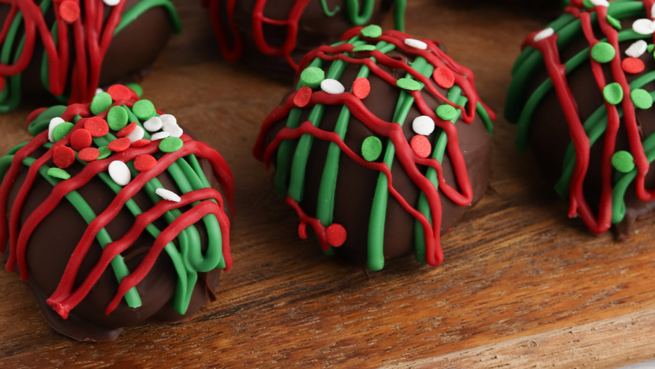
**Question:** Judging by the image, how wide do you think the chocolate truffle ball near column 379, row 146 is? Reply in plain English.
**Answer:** The physical width of the chocolate truffle ball near column 379, row 146 comes out to 4.4 cm.

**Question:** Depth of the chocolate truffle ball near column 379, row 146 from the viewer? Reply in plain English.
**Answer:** Measured from the camera, the chocolate truffle ball near column 379, row 146 is 28.6 cm away.

